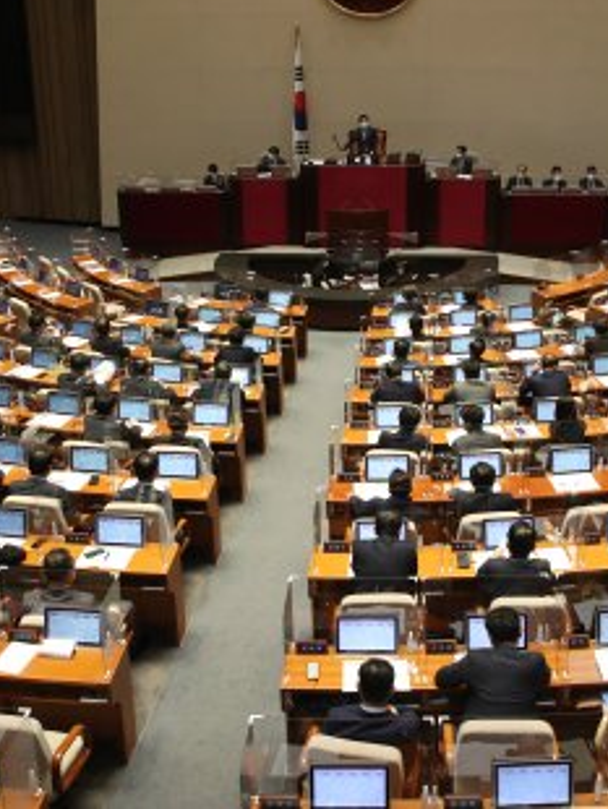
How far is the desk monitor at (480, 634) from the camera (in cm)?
703.5
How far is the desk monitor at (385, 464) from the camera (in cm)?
948.4
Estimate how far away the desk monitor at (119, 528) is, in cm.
853.9
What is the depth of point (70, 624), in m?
7.26
